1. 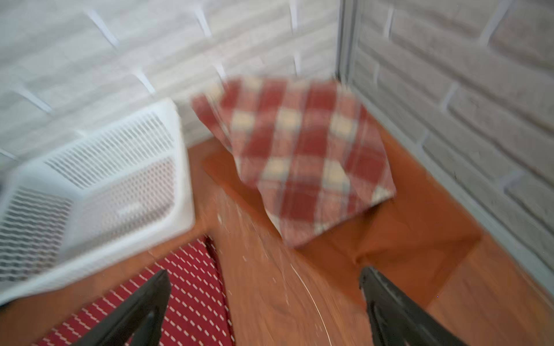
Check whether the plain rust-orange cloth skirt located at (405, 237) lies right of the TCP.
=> yes
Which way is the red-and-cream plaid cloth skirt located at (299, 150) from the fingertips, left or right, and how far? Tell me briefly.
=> About 0.044 m to the right, I think.
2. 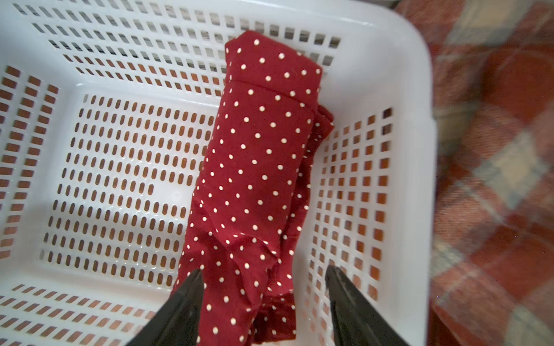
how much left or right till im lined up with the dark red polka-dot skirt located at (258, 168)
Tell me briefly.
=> Maybe 0.011 m to the left.
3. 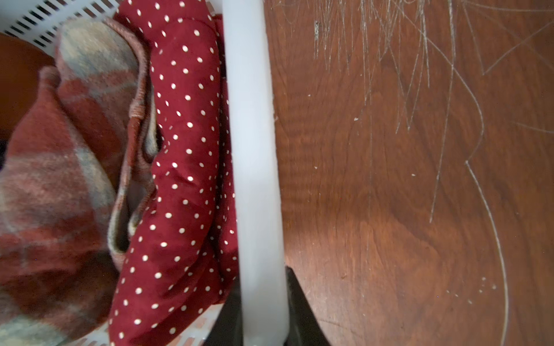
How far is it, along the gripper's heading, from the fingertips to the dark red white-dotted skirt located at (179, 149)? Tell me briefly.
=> Estimated 0.071 m.
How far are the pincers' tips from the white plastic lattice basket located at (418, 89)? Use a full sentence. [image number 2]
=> The white plastic lattice basket located at (418, 89) is 0.125 m away.
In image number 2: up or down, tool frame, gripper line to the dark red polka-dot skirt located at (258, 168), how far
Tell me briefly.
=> 0.024 m up.
